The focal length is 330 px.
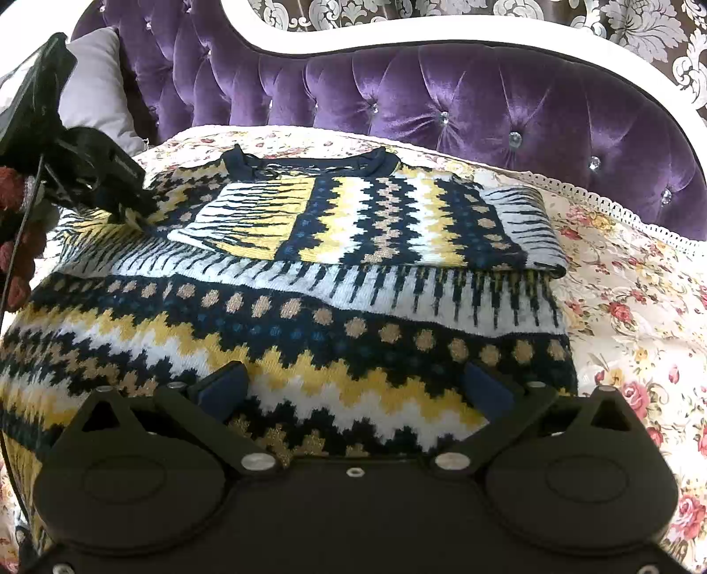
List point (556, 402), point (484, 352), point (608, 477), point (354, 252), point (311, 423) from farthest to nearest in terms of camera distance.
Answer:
point (354, 252), point (484, 352), point (311, 423), point (556, 402), point (608, 477)

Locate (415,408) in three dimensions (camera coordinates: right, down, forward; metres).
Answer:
(0.023, 0.046, 0.124)

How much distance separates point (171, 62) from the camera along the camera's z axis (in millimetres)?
454

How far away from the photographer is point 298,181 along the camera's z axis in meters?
0.278

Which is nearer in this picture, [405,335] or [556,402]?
[556,402]

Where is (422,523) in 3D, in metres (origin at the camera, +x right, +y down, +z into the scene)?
(0.010, 0.036, 0.042)

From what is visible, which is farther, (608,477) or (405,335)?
(405,335)

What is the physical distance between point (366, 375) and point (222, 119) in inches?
22.03

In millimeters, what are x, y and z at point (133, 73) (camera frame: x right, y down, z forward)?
(-466, -454, 448)

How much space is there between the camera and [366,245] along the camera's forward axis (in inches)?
7.98

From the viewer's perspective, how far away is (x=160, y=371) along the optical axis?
0.438 ft

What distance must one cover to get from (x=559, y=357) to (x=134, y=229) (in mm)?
307

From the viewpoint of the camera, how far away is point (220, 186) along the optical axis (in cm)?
28.3

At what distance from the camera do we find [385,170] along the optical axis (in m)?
0.293

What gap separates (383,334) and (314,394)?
0.044 meters

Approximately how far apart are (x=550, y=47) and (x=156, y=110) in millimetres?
691

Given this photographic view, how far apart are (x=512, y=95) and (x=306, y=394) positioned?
345 millimetres

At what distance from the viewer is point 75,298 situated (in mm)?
168

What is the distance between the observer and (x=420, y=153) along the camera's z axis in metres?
0.338

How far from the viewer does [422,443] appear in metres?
0.112

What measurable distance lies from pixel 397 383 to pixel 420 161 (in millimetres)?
263

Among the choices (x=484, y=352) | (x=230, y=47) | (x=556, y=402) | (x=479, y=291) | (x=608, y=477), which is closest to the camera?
(x=608, y=477)

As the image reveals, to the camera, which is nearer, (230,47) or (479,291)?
(479,291)
